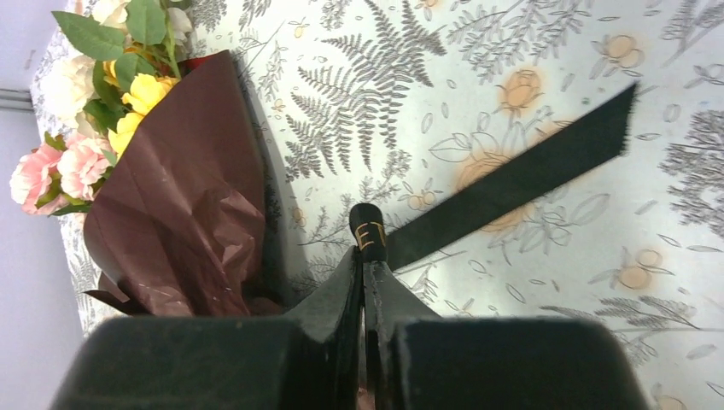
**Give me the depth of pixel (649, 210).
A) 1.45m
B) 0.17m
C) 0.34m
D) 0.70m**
B) 0.17m

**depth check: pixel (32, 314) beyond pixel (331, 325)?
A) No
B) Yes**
B) Yes

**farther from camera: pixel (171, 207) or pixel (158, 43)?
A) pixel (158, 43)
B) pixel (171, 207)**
A) pixel (158, 43)

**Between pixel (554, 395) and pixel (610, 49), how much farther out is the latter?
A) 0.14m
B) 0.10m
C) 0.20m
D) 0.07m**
A) 0.14m

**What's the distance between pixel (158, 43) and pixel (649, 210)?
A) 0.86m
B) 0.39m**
B) 0.39m

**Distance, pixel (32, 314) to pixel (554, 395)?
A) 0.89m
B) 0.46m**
A) 0.89m

